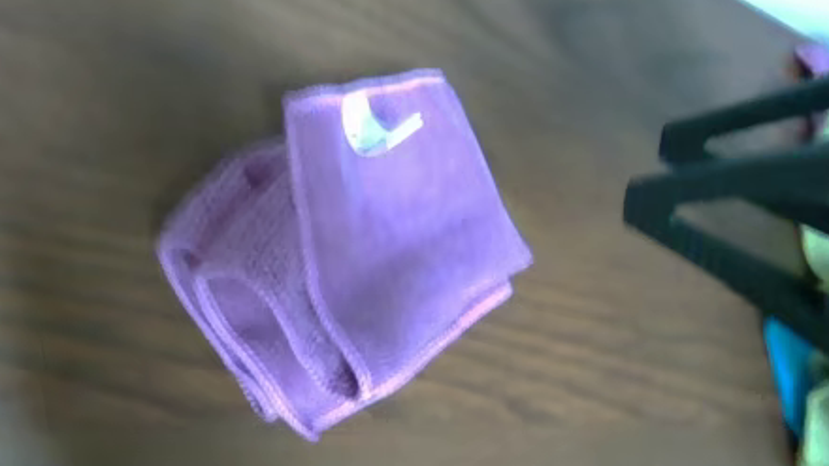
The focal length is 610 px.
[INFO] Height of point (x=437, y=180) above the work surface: 3.8 cm
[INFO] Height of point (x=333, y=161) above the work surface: 4.5 cm
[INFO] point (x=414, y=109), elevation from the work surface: 3.7 cm
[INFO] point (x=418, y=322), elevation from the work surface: 5.1 cm
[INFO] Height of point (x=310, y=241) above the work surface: 4.5 cm
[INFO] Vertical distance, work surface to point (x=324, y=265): 4.4 cm
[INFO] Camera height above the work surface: 24.0 cm
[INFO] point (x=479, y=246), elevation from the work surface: 4.6 cm
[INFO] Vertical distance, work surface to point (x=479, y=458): 0.0 cm
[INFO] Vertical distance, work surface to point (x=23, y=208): 0.0 cm
